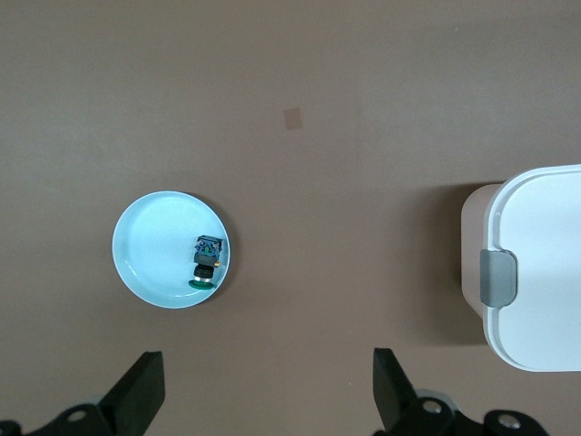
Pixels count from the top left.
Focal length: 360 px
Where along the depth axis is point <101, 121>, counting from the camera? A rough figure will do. 55 cm
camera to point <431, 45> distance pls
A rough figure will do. 51 cm
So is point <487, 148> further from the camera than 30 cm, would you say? yes
